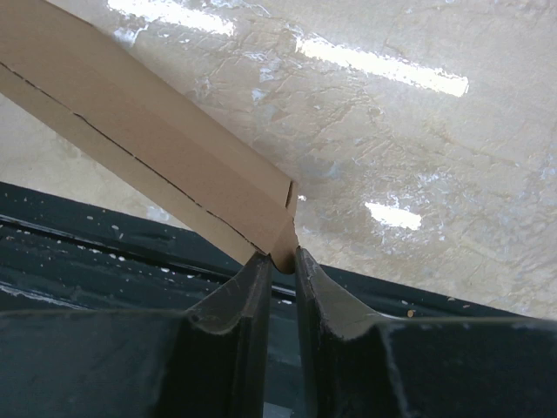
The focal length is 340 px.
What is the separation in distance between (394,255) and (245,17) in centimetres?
21.8

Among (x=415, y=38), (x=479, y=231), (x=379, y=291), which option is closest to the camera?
(x=415, y=38)

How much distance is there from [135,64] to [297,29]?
0.406 feet

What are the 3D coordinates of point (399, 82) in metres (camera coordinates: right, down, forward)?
(0.083, -0.096, 0.249)

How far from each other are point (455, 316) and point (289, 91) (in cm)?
23.7

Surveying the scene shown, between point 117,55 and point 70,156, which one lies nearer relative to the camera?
point 117,55

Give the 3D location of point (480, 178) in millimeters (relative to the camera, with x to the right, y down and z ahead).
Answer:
(151, -27, 262)

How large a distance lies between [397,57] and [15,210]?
0.356 m

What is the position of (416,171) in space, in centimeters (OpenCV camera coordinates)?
(10.2, -3.3, 26.6)

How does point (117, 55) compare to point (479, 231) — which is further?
point (479, 231)

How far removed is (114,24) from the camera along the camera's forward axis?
258 millimetres

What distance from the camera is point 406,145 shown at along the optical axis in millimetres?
261

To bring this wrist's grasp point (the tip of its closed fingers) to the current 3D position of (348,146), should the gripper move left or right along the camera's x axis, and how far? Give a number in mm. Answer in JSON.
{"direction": "right", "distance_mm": 50}

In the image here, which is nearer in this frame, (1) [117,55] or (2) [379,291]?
(1) [117,55]

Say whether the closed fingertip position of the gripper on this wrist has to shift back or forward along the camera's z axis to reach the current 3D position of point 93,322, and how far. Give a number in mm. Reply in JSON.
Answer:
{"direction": "back", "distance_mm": 116}

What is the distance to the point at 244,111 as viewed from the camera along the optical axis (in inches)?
10.48

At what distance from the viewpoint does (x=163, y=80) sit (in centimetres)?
26.5

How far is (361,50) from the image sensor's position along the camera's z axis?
0.806ft

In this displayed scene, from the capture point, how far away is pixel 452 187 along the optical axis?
266 mm

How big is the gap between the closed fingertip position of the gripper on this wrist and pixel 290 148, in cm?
14.0

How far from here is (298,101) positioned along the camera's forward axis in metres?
0.260

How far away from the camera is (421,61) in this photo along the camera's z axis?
244mm

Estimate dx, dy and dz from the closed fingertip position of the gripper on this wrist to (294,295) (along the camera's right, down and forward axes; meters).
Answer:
(0.010, 0.055, 0.157)

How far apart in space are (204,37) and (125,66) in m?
0.061

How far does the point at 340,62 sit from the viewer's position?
0.250 metres

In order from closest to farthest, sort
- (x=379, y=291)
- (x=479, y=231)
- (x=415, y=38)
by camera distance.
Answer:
(x=415, y=38) → (x=479, y=231) → (x=379, y=291)

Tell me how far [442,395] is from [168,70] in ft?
0.938
